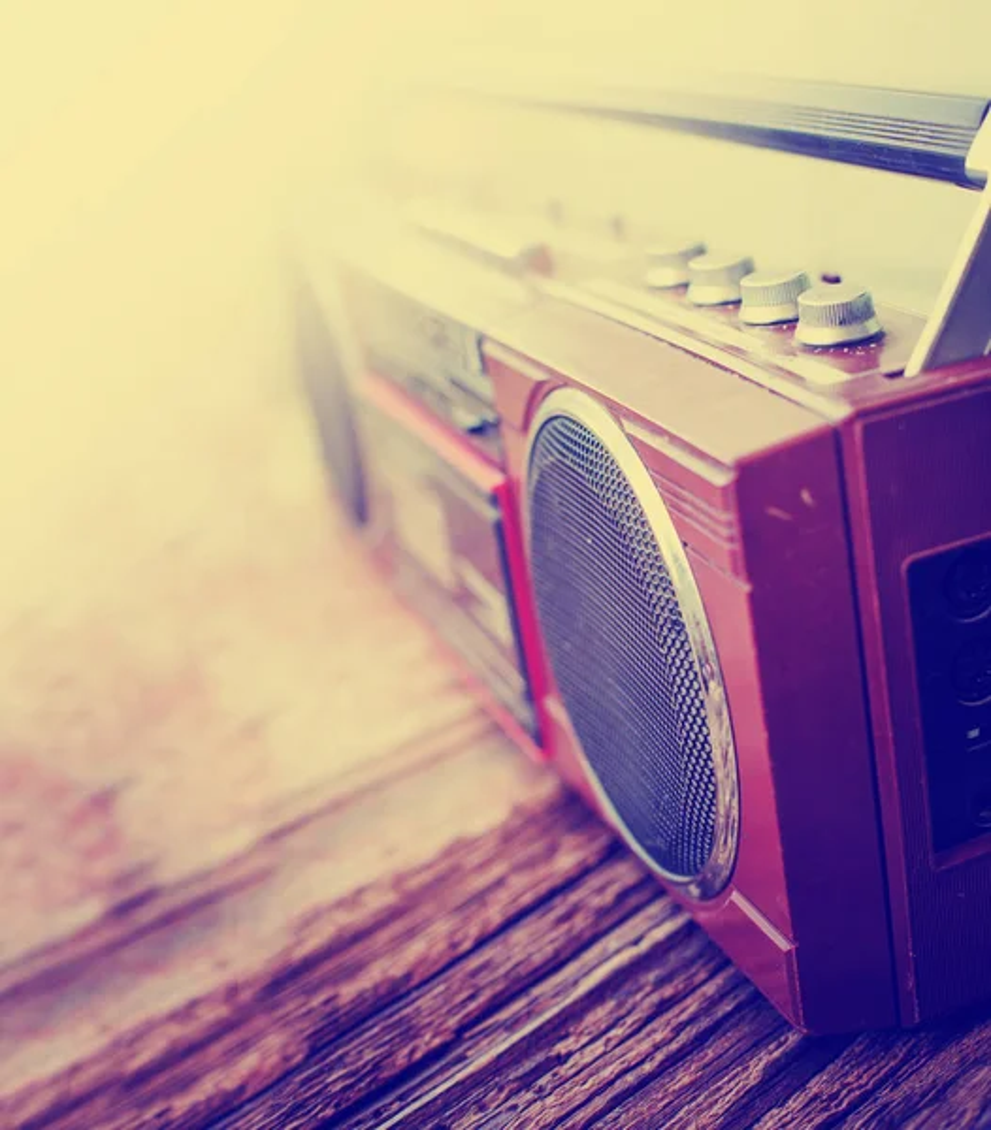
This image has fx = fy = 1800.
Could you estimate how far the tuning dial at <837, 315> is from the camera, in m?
0.40

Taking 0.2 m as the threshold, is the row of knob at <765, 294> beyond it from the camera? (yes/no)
Yes.

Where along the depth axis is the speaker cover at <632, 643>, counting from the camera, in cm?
44

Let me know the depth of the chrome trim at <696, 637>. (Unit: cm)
40

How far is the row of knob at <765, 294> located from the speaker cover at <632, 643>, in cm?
9

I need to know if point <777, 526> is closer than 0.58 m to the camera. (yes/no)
Yes.

